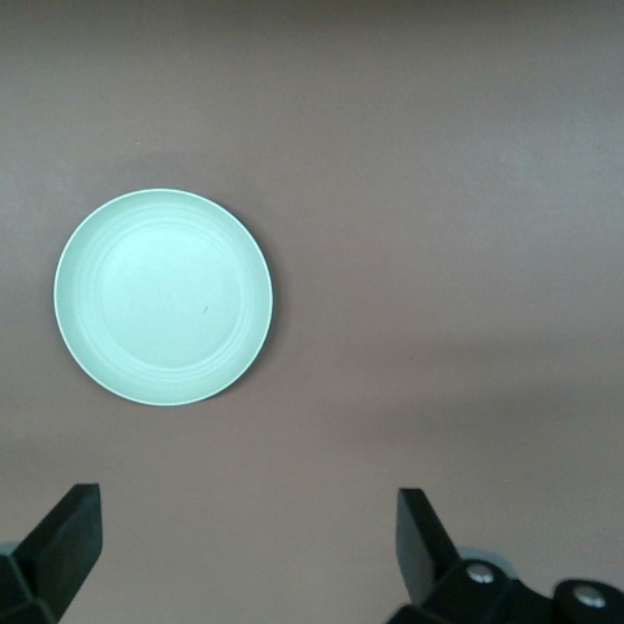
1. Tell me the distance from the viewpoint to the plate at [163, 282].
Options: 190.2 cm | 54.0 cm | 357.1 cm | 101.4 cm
54.0 cm
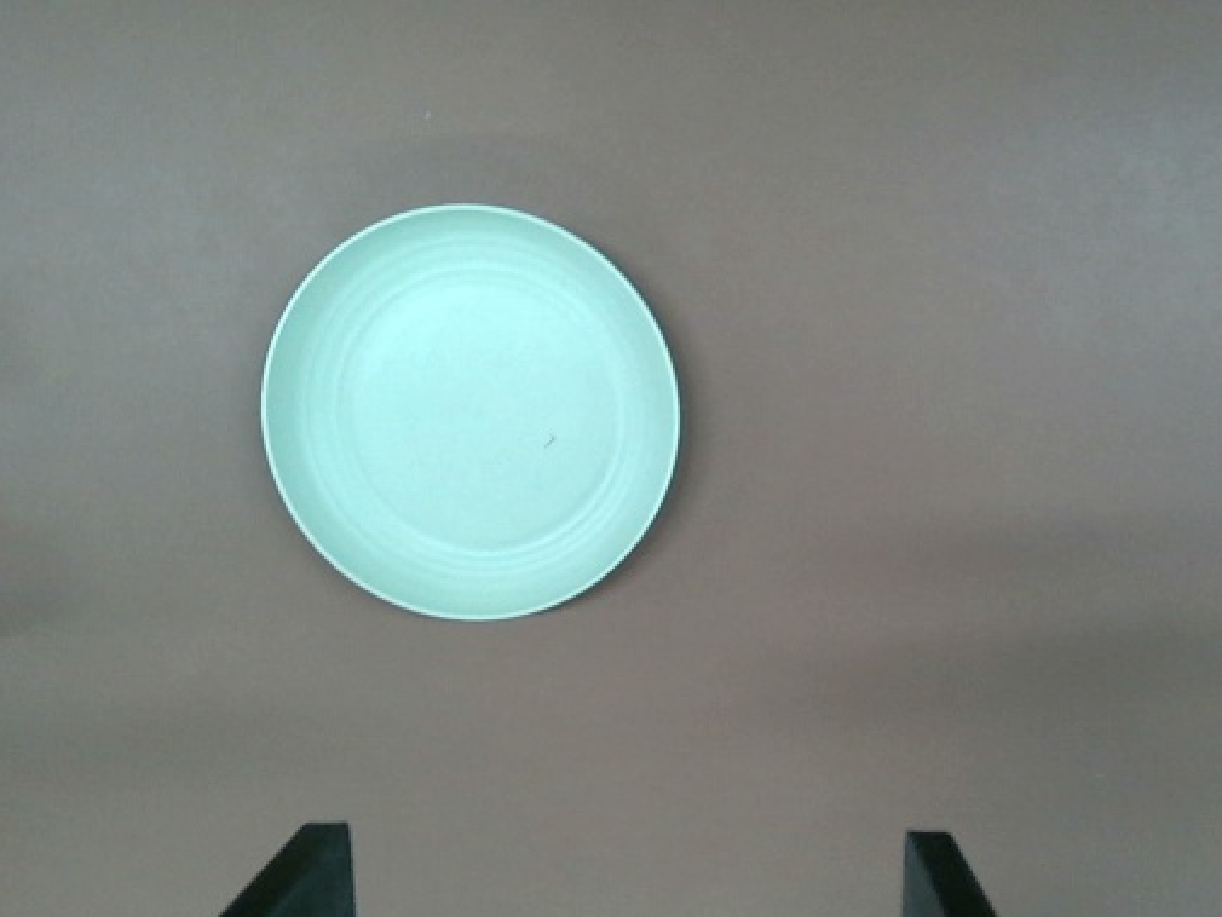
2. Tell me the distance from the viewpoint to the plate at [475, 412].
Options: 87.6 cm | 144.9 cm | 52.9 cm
52.9 cm
